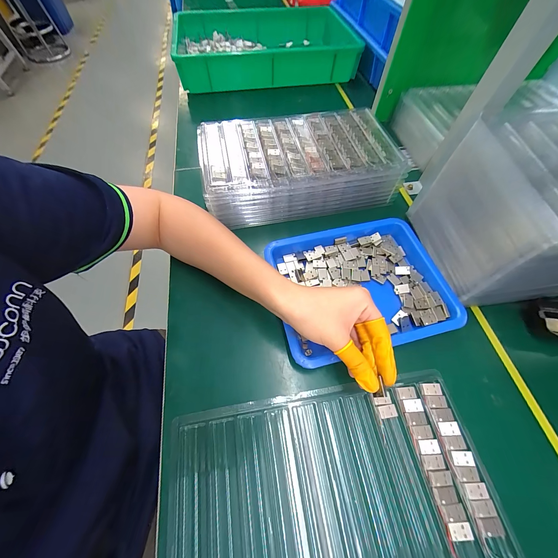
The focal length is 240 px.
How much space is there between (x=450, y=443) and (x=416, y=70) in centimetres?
75.4

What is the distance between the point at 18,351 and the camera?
0.188m

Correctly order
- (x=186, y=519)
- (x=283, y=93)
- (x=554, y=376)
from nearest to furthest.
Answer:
1. (x=186, y=519)
2. (x=554, y=376)
3. (x=283, y=93)

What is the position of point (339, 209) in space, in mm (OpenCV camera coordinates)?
(98, -111, 389)

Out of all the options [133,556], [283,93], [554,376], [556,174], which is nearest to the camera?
[554,376]

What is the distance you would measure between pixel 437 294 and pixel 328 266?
0.460 feet

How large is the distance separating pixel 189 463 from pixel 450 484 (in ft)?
0.808

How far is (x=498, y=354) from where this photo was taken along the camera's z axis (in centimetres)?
28.5

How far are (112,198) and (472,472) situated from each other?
0.450m

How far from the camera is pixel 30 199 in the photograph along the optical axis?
0.654ft

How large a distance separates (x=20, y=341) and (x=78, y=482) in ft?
0.523

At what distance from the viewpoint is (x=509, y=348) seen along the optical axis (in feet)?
0.963

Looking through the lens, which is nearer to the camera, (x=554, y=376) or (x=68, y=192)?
(x=68, y=192)

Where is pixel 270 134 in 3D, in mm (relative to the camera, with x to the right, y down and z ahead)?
(-13, -228, 382)

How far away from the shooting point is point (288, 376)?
0.906 feet

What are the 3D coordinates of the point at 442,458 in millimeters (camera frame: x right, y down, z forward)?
(156, 172, 232)

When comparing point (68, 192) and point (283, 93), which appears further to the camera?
point (283, 93)

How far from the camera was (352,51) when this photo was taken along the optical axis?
0.502 m

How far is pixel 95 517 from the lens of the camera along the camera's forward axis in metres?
0.248

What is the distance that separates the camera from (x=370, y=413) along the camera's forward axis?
25.3cm

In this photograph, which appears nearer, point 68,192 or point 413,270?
point 68,192

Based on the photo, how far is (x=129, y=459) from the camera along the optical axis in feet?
1.006

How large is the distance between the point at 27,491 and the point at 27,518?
0.019 metres
